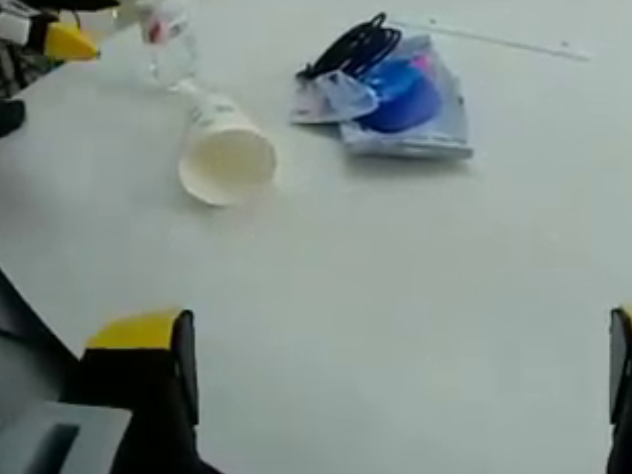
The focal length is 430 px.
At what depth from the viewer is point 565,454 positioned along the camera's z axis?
180mm

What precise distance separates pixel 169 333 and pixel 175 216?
0.248 metres

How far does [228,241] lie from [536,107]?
323 millimetres

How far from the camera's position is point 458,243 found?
0.289m

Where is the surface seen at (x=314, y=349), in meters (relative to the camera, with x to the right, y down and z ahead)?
(-0.002, 0.067, 0.251)

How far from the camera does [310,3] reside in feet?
2.148

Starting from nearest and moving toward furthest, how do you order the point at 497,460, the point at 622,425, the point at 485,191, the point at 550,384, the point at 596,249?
the point at 622,425 < the point at 497,460 < the point at 550,384 < the point at 596,249 < the point at 485,191

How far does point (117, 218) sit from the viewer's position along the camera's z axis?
34.2 cm

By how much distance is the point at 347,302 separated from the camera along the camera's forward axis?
10.61 inches

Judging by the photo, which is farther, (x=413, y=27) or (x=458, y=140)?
(x=413, y=27)

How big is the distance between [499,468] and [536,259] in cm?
14.7

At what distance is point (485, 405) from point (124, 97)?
1.642ft

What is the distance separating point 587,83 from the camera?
40.8cm

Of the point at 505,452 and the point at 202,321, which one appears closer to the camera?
the point at 505,452

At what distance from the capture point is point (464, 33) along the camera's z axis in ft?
1.711

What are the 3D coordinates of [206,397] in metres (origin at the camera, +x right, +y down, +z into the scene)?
(-0.065, 0.095, 0.235)

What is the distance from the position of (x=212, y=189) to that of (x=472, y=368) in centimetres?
22.6

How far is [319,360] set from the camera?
0.805 feet

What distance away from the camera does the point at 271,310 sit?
272mm

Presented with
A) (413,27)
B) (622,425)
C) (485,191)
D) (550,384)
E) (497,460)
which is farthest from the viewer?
(413,27)

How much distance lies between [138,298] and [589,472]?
29.1 cm

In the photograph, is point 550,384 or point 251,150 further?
point 251,150

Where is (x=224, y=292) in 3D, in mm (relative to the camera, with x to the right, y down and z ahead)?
(-61, 38, 285)
